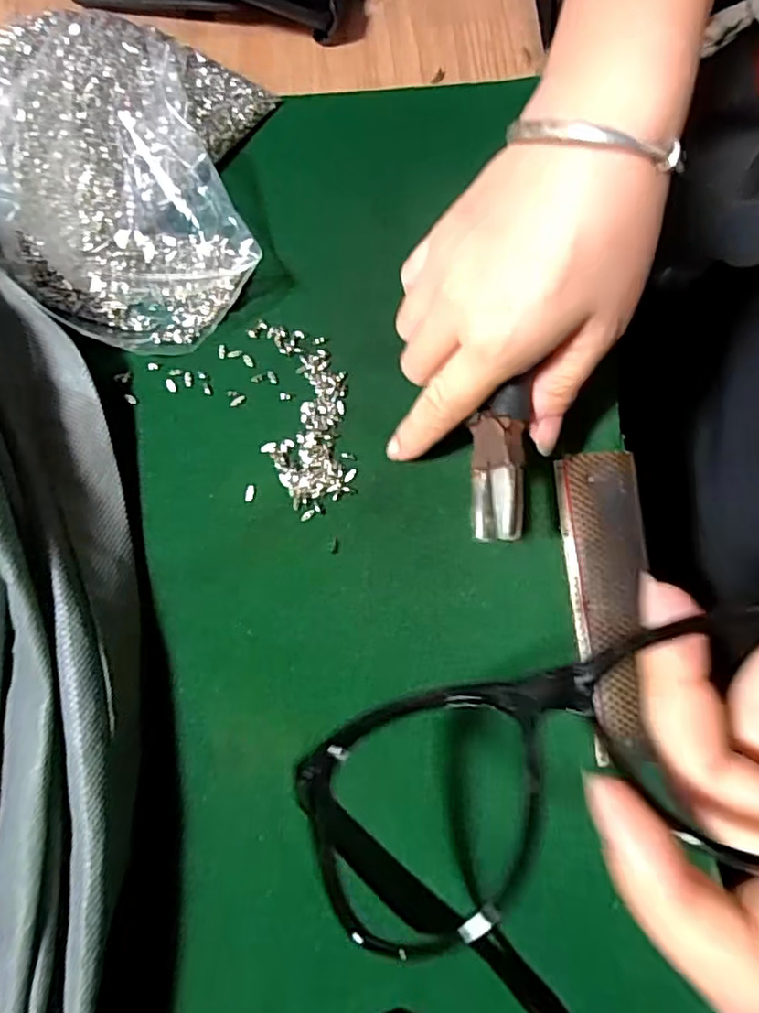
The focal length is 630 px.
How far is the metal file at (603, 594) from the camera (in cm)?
25.4
